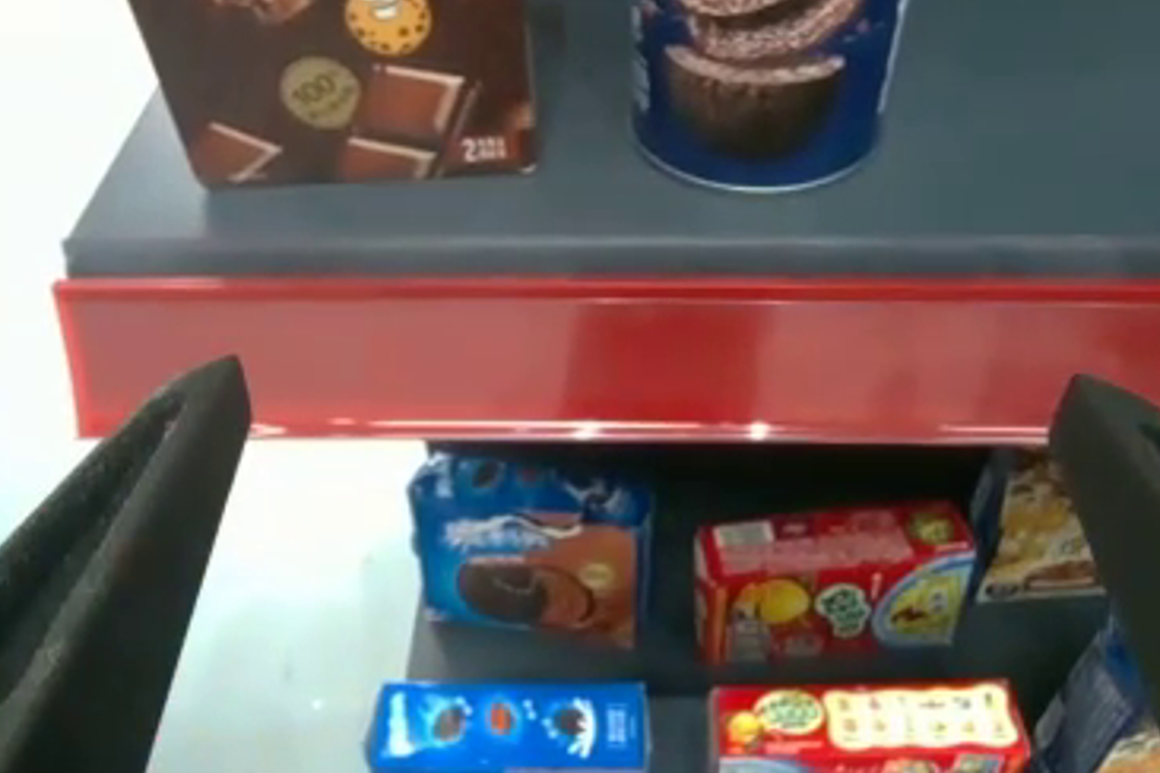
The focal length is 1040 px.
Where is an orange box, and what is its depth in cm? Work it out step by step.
Pixel: (873, 755)
Edges: (718, 762), (1028, 753)
Apparent size = sqrt((1028 - 718)^2 + (762 - 753)^2) = 310 px
True size ≈ 13.9 cm
Distance = focal length * true size / apparent size = 1040 * 13.9 / 310 = 46.6 cm
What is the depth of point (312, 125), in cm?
24.0
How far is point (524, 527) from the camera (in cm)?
54.6
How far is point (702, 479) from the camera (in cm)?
57.1
